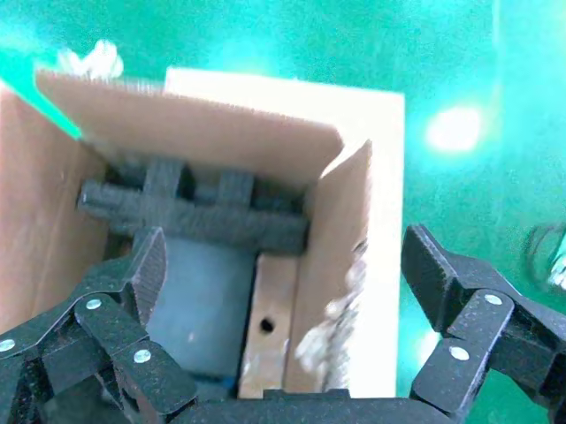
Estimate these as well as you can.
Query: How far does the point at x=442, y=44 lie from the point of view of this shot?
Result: It's about 19.9in away.
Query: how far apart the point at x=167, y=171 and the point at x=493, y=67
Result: Somewhere around 17.0in.
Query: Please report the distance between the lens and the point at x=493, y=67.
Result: It's roughly 20.0in from the lens.
